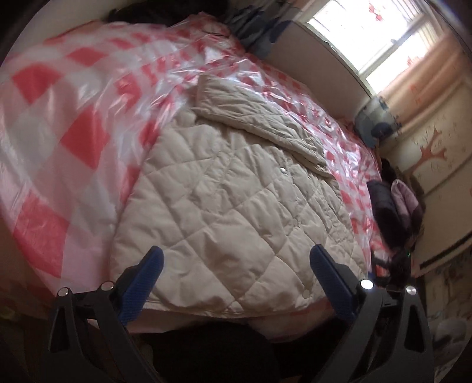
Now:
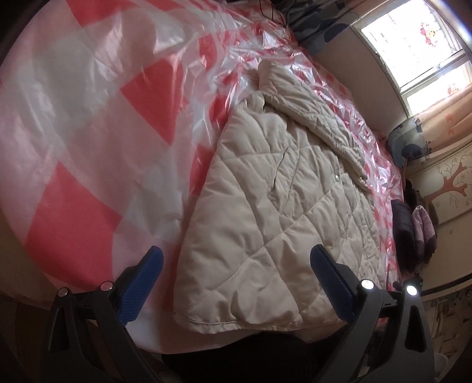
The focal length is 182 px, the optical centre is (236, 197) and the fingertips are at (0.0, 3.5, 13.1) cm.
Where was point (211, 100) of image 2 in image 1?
[141, 127]
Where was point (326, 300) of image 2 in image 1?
[267, 287]
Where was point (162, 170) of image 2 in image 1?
[92, 188]
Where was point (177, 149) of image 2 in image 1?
[104, 172]
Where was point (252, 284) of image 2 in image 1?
[172, 270]
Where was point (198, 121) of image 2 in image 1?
[128, 147]
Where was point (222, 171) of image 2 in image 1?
[142, 183]
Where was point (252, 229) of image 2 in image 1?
[165, 225]
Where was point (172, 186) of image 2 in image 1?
[101, 199]
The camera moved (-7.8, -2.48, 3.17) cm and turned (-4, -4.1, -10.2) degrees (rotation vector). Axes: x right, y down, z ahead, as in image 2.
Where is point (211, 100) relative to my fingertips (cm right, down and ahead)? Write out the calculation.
Same point in image 1: (141, 127)
Lens distortion: too large to triangulate
Estimated depth ≈ 22.1 cm
Right of the camera ≈ -3.5 cm
Down from the camera ≈ -13.2 cm
Offset = (right, down, depth) − fingertips = (-3.5, -13.2, 22.1) − (0.0, 3.5, 13.1) = (-3.5, -16.7, 9.0) cm
If I closed now, would that point be between the fingertips? no
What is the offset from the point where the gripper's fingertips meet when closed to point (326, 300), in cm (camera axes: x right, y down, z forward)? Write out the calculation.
Same point in image 1: (267, 287)
Lens distortion: too large to triangulate
Estimated depth ≈ 18.3 cm
Right of the camera ≈ 11.3 cm
Down from the camera ≈ 13.0 cm
Offset = (right, down, depth) − fingertips = (11.3, 13.0, 18.3) − (0.0, 3.5, 13.1) = (11.3, 9.5, 5.2) cm
If I closed now, would that point be between the fingertips? no
